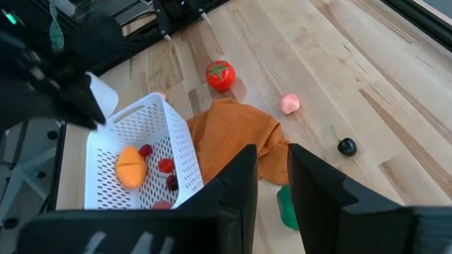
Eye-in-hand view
Going from the bottom of the image toward the top, which do you get to later: the red tomato @ [221, 75] or the orange toy fruit @ [131, 165]?
The red tomato.

If this image is rotated 90 degrees counterclockwise, would the orange toy fruit @ [131, 165] end up above or below the gripper?
Below.

If the orange toy fruit @ [131, 165] were in the middle of the frame, which direction, right or left, would the camera turn to put the red tomato @ [221, 75] there instead?
Right.

In the camera image, if the gripper moves a little to the right, is it moving toward or away from the red cherry @ [166, 165]?
Away from.

